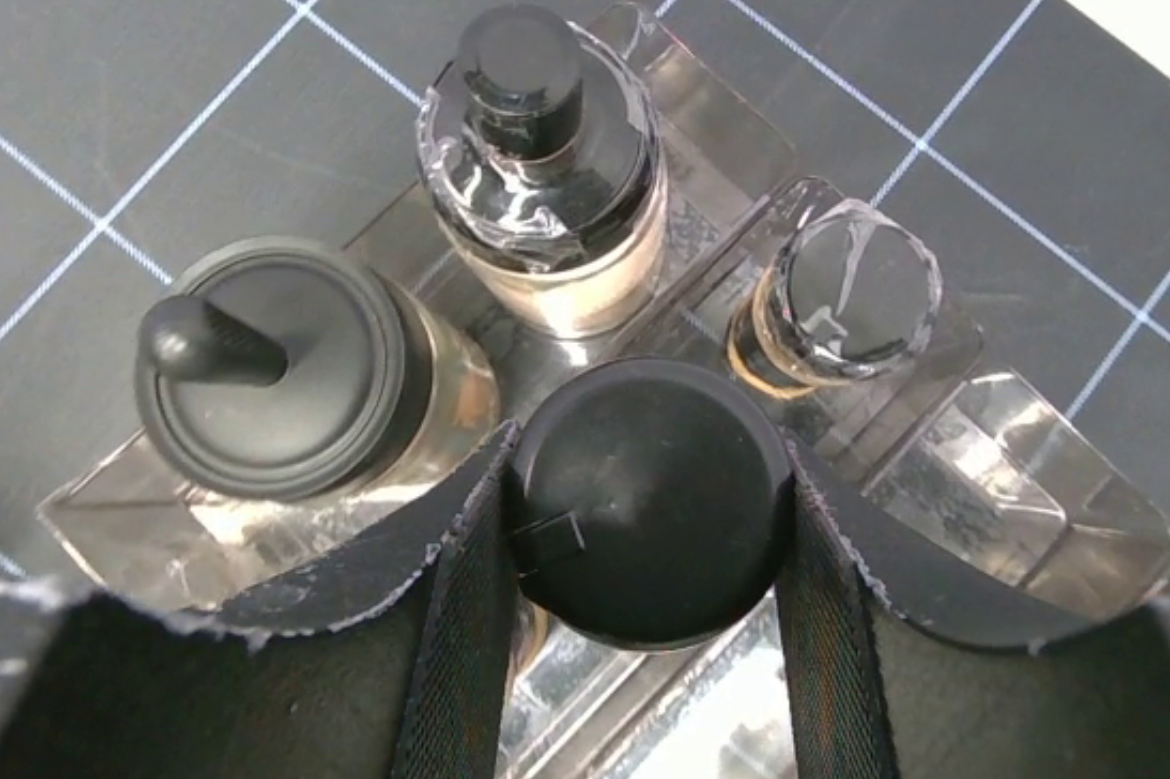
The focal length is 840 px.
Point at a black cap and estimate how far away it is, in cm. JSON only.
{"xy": [283, 382], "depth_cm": 18.3}
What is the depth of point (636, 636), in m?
0.114
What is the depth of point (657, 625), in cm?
11.4
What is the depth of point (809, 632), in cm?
10.8
